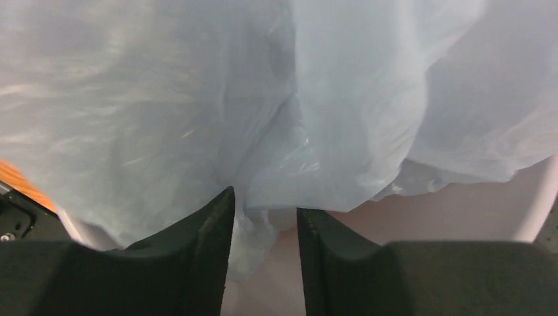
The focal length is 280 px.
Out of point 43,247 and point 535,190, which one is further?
point 535,190

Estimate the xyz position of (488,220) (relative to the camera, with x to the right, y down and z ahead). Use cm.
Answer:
(10.4, 3.1, 13.7)

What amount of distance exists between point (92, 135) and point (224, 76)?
73 mm

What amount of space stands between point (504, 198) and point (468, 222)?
0.79 inches

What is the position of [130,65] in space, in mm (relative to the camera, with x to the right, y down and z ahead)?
(-75, -46, 144)

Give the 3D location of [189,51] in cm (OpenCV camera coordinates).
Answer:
(-4.4, -5.3, 14.3)

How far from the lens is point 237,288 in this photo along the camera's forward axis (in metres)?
0.166

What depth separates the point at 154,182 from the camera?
0.145m

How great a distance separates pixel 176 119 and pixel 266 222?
0.233ft

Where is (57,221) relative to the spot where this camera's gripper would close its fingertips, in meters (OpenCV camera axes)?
(-0.287, 0.068, 0.226)

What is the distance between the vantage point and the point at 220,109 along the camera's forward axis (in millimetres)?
147

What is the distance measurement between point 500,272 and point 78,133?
16.6 cm

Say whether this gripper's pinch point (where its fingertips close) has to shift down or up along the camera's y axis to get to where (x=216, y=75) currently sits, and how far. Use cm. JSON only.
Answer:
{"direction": "up", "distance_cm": 6.1}

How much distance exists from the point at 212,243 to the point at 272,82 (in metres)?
0.087

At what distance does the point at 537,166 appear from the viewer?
13.3 centimetres

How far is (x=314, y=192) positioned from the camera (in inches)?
5.23

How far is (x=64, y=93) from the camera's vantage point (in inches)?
5.46

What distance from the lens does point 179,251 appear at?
0.222 ft

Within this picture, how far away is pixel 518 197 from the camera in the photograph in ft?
0.434

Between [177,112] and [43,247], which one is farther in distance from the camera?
[177,112]

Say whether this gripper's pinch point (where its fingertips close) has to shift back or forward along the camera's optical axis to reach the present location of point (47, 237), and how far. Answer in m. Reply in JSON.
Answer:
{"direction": "forward", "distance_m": 0.223}

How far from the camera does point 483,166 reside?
0.454 ft

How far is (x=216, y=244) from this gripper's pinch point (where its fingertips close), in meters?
0.051
